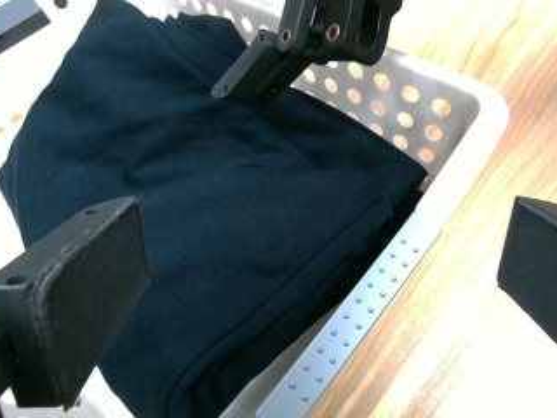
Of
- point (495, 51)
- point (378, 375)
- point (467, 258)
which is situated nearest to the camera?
point (378, 375)

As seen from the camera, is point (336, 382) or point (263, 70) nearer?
point (263, 70)

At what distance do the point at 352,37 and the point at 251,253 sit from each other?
8.5 cm

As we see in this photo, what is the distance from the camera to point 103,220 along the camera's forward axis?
78mm

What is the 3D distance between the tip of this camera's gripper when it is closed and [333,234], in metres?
0.039

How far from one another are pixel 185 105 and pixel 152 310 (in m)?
0.113

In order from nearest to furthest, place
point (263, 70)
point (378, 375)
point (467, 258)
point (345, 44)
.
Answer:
1. point (345, 44)
2. point (263, 70)
3. point (378, 375)
4. point (467, 258)

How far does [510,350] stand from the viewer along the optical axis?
0.171 m

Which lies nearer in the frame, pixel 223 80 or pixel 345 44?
pixel 345 44

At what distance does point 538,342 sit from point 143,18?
0.266 metres

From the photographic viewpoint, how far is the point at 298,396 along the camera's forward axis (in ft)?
0.324

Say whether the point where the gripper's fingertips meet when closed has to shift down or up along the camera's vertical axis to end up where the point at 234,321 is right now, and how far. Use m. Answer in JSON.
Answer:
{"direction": "down", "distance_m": 0.034}

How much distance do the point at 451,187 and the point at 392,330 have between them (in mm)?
89

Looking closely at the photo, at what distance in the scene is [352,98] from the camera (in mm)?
194

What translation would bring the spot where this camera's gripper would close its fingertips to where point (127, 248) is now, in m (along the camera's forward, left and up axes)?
(-0.028, 0.047, -0.002)

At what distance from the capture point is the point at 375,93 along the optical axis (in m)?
0.182

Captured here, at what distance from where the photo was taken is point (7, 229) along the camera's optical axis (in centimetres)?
24.0

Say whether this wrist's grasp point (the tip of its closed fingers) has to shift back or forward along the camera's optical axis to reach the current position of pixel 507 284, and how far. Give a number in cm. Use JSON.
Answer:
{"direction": "back", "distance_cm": 2.5}

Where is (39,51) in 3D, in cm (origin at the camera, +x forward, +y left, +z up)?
(29.8, 18.8, 12.4)

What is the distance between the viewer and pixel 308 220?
15.4 cm

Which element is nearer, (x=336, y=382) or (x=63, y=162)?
(x=336, y=382)

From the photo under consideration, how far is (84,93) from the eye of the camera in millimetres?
217

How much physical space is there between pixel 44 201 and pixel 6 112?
112mm

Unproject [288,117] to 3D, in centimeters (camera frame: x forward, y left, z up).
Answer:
(20.6, -0.5, 5.0)

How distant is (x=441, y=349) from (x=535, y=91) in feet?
0.618

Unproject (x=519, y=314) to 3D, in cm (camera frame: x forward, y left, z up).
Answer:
(17.8, -11.7, -5.1)

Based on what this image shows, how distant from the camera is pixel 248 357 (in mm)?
143
